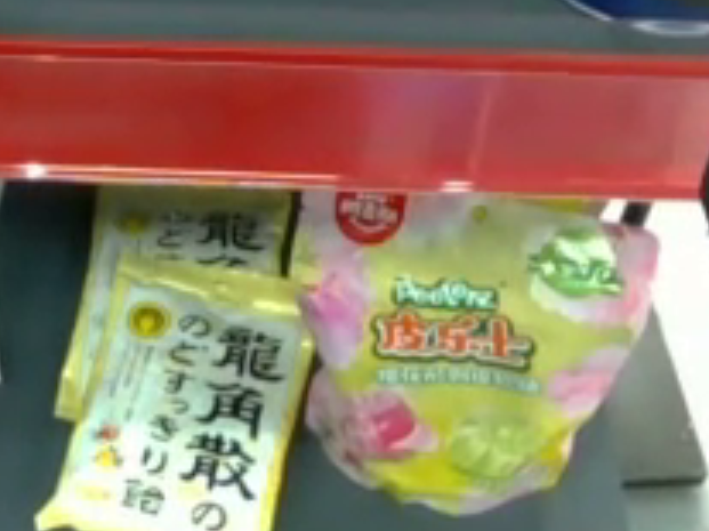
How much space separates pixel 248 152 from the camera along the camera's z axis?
0.987 ft

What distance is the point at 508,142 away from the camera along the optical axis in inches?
12.24

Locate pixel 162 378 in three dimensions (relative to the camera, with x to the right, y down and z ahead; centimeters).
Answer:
(-12.2, 7.1, 69.6)

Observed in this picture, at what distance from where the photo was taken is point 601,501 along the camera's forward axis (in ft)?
2.425

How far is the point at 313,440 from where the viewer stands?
72.7 centimetres

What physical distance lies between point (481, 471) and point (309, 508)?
10.6 centimetres

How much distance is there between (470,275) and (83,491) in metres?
0.262

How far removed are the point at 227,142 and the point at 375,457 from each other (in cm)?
41.5

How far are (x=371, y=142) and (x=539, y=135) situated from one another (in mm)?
45

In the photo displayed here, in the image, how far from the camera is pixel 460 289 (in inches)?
23.46

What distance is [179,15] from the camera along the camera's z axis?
0.293 metres

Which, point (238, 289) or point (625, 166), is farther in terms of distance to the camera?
point (238, 289)

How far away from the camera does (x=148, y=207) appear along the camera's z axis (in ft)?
2.478

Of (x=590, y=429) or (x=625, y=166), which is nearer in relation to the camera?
(x=625, y=166)

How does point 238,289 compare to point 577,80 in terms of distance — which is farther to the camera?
point 238,289

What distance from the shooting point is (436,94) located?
0.301m

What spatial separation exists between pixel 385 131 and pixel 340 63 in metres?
0.023

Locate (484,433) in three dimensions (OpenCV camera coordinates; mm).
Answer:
(71, 95, 664)

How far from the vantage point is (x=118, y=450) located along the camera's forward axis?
0.671 meters

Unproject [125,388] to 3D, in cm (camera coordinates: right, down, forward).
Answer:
(-14.4, 7.7, 69.0)

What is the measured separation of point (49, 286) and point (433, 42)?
50.9cm
